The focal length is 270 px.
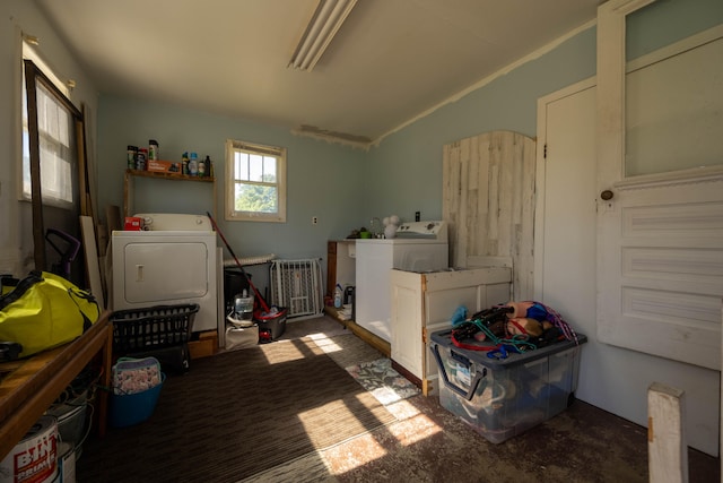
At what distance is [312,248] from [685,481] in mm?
3777

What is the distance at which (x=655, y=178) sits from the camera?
58.5 inches

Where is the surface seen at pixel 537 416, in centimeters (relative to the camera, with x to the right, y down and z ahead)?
(104, 104, 161)

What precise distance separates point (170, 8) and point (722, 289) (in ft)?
11.6

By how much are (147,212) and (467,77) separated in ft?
12.0

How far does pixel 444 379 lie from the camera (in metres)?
1.70

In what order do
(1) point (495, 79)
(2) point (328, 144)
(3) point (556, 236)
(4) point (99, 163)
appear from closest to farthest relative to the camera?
(3) point (556, 236), (1) point (495, 79), (4) point (99, 163), (2) point (328, 144)

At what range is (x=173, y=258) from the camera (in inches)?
95.0

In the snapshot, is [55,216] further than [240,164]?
No

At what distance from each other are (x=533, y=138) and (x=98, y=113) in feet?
14.0

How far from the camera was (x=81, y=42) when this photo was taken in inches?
82.4

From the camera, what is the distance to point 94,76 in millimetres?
2574

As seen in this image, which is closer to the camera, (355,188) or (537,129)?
(537,129)

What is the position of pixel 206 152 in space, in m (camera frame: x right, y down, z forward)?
(-1.92, -1.10, 3.35)

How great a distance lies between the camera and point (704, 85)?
1.41 m

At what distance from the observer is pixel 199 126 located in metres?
3.30

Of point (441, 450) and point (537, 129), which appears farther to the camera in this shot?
point (537, 129)

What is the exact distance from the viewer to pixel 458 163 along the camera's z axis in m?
2.75

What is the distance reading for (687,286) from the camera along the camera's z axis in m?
1.42

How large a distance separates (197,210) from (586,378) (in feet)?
13.3

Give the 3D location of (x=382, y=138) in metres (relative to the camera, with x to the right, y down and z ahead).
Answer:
(0.31, -1.53, 4.04)

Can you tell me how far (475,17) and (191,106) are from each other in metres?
3.09

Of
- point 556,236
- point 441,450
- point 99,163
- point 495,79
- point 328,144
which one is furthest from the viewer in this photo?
point 328,144
